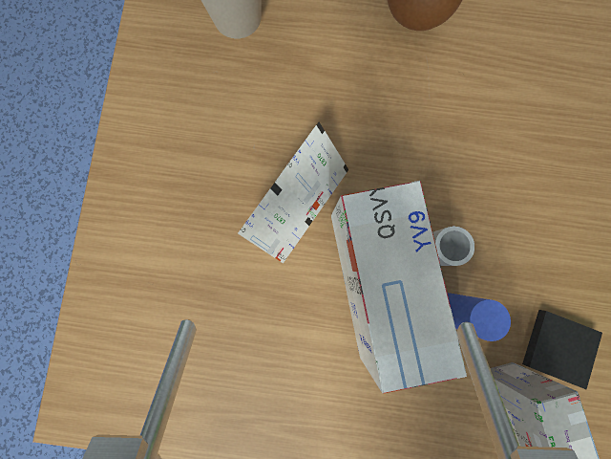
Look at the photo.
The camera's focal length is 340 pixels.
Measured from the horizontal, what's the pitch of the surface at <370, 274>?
0 degrees
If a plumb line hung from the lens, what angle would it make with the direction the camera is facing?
7 degrees
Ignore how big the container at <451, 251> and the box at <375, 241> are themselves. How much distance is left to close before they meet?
2 centimetres
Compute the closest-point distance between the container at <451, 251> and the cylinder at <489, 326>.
2 centimetres
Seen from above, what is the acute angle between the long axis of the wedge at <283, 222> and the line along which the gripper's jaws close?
55 degrees
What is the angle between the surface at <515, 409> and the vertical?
0 degrees
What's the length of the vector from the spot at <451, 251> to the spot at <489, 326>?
8 centimetres
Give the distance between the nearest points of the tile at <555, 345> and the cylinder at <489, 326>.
6 centimetres
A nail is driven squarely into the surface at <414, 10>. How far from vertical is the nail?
76 degrees
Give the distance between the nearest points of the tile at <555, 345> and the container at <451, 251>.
9 centimetres
